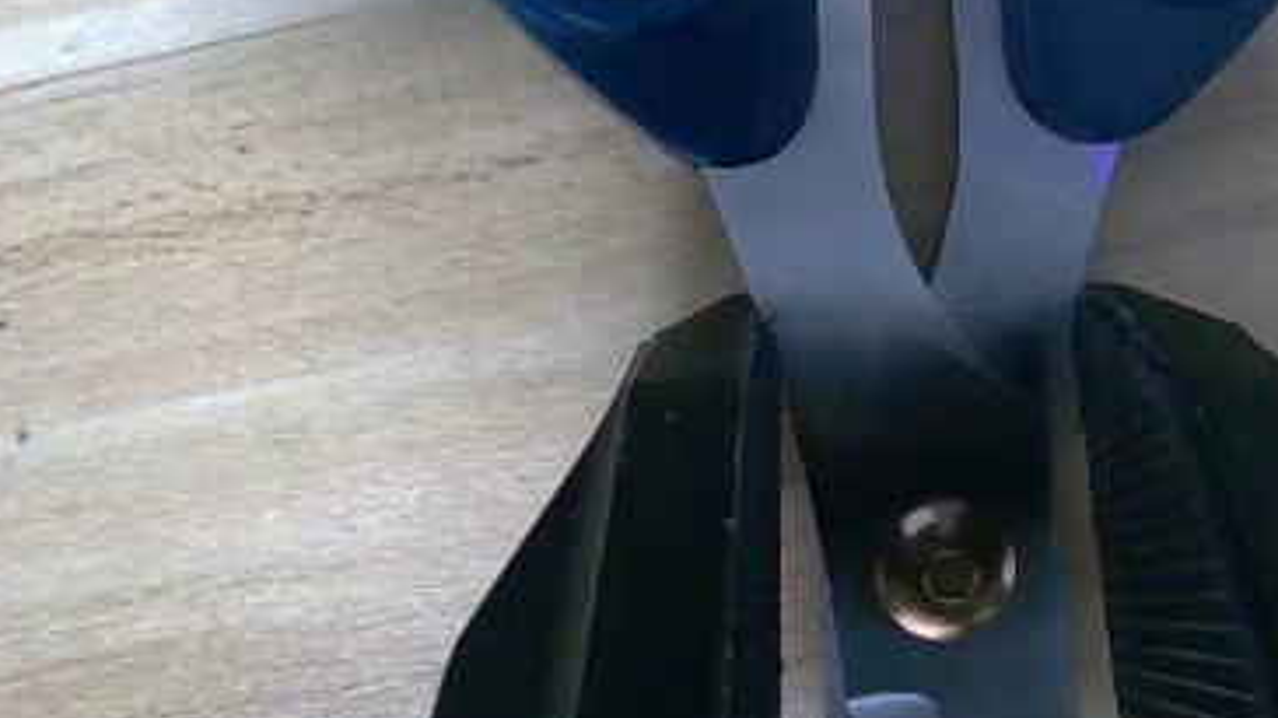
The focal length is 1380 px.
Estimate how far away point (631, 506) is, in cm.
7.2
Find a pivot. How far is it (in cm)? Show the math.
Position in the image: (940, 572)
Endpoints: (945, 499), (945, 639)
Size in pixels = 639 - 499 = 140 px
Actual size ≈ 1.0 cm
Distance from the camera = focal length · actual size / size in pixels = 1380 · 1.0 / 140 = 9.9 cm
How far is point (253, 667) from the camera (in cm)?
10.8
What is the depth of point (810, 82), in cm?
9.7
